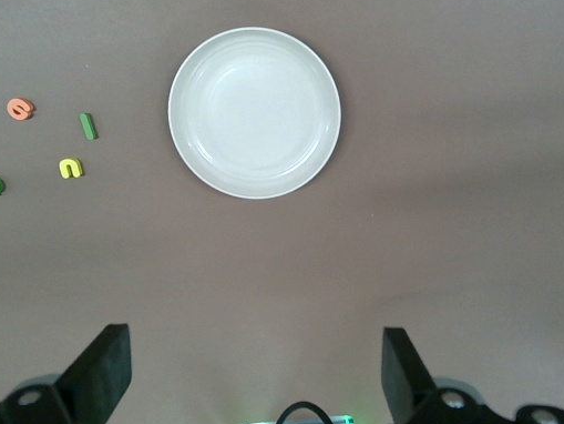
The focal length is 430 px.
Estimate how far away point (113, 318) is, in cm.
61.0
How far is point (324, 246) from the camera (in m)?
0.572
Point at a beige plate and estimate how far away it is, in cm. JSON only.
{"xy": [254, 111], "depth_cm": 51.3}
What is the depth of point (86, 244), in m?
0.574
